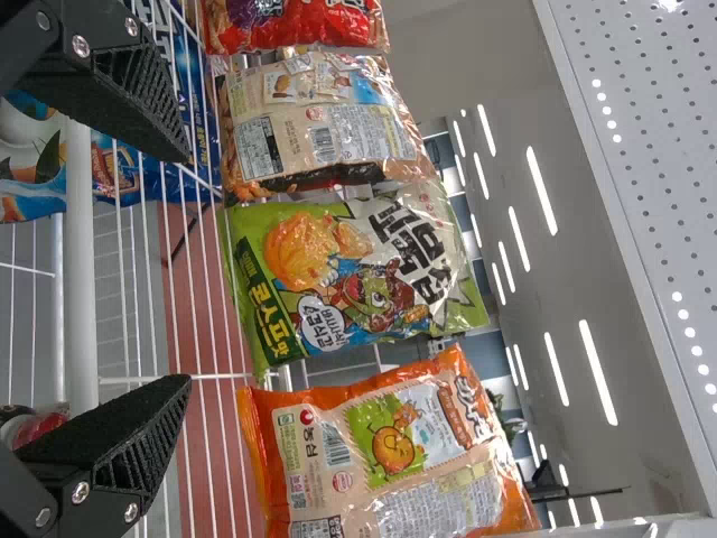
Between the spot at (280, 182) and the spot at (446, 72), which is nearer the lens?
The spot at (280, 182).

What's the depth of the spot at (476, 402) in this frame? Measure in mm.
387 millimetres.

What depth would a depth sensor at the camera report for the spot at (406, 480)? Measure in mm.
337 millimetres.

The spot at (22, 116): more than 800 millimetres from the lens or not? Write 1 for yes and 0 for no.
0

What distance is the spot at (255, 233) from the camera at? Measure in mm.
402 millimetres.

Checking: how far is the spot at (466, 36) from my camera right now? Measure in mm.
1864 millimetres.

